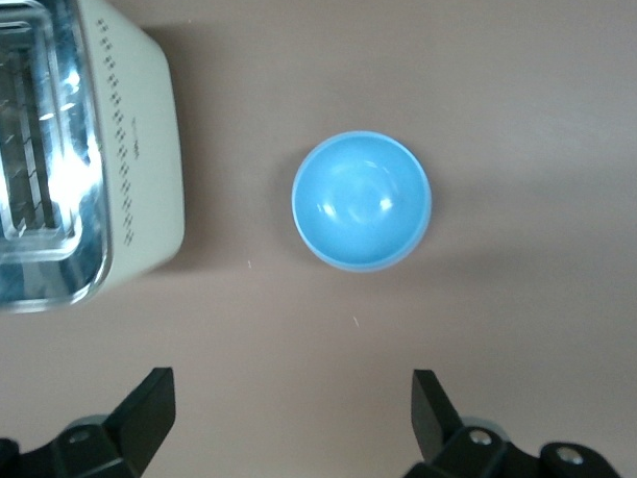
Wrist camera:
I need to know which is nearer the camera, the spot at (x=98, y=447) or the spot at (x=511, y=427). the spot at (x=98, y=447)
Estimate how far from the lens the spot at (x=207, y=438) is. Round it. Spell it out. nineteen inches
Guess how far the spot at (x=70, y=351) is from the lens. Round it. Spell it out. nineteen inches
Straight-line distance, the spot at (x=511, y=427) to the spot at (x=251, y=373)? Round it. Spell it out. twelve inches
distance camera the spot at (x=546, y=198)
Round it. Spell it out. seventeen inches
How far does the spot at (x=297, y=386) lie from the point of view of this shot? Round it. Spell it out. nineteen inches
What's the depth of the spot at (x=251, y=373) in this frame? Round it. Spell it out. nineteen inches
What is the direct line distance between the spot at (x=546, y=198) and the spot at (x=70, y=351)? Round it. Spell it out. twenty-three inches
